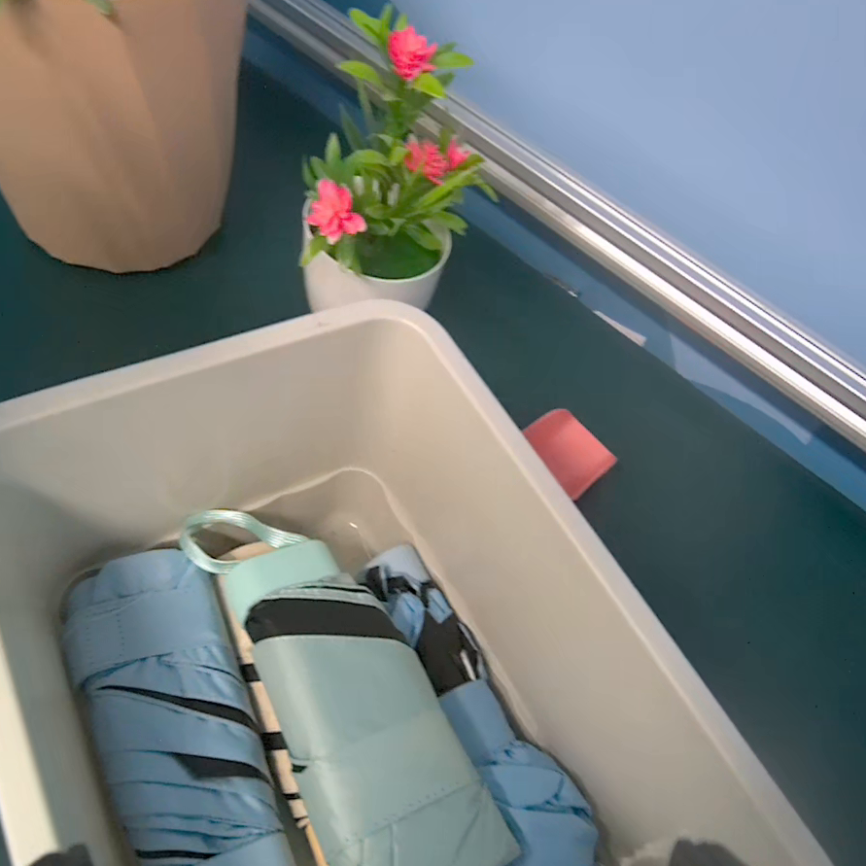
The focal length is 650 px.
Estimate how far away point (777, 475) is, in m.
0.505
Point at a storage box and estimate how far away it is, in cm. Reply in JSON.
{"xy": [329, 421], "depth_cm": 34.3}
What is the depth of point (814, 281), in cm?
45.0
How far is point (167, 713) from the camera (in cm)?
27.5
